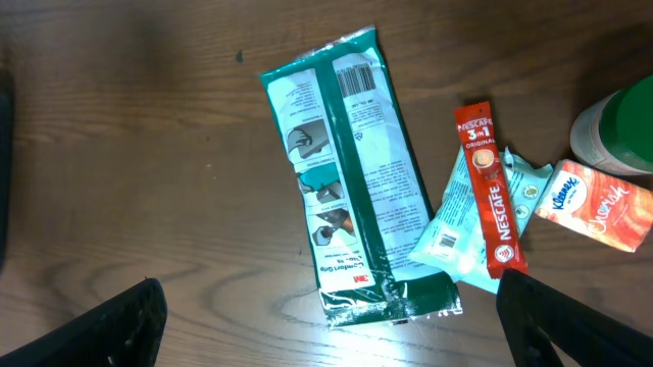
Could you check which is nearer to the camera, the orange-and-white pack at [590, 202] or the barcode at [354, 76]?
The orange-and-white pack.
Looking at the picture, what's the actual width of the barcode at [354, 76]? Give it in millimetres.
36 millimeters.
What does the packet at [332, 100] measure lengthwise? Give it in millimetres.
301 millimeters.
